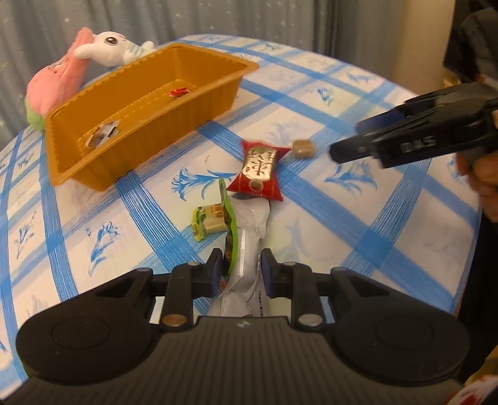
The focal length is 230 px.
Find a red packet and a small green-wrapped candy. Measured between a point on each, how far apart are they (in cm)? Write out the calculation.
Red packet: pixel (260, 169), depth ≈ 19.2 cm
Small green-wrapped candy: pixel (212, 217), depth ≈ 18.7 cm
Offset in the image plane ≈ 5.6 cm
Depth offset = 19.2 − 18.7 = 0.5 cm
Total distance = √(offset in the image plane² + depth offset²) = √(5.6² + 0.5²) = 5.6 cm
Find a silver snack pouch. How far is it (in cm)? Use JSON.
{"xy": [249, 236], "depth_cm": 14.8}
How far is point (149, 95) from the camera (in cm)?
35.0
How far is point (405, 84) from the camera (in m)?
1.03
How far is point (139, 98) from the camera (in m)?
0.34
